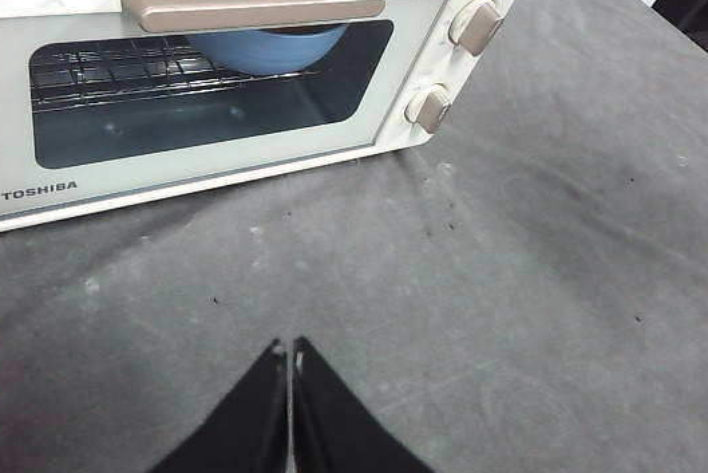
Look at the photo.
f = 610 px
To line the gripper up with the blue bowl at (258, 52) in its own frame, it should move 2.1 cm to the left and 3.2 cm up.
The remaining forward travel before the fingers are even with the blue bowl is 27.3 cm.
